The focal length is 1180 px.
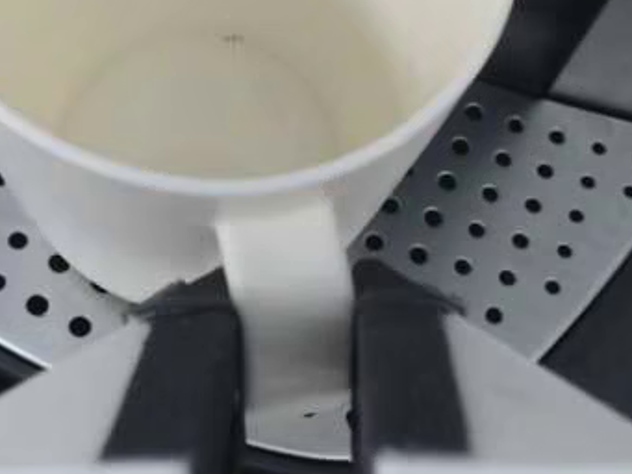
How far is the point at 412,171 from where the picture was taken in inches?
9.66

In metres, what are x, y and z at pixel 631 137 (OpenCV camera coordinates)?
(0.067, -0.021, 0.256)

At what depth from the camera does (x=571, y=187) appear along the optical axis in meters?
0.249

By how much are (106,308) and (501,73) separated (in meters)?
0.098

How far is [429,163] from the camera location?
0.808ft

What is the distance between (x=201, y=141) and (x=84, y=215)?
0.070 m

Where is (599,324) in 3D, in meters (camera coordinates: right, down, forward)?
(0.066, 0.020, 0.274)

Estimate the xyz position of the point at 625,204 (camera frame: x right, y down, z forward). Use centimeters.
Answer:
(6.5, -0.7, 24.9)

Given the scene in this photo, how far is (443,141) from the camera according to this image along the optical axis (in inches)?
9.81

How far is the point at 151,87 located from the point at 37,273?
0.044 m

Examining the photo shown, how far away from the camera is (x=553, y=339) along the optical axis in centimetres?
23.5

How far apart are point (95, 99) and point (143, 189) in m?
0.094

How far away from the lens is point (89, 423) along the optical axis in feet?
0.258

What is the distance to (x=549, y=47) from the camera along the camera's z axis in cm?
24.6

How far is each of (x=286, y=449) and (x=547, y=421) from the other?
0.145 metres

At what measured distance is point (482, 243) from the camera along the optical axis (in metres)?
0.241

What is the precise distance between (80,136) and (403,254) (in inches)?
2.76

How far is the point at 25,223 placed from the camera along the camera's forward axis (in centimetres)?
22.8
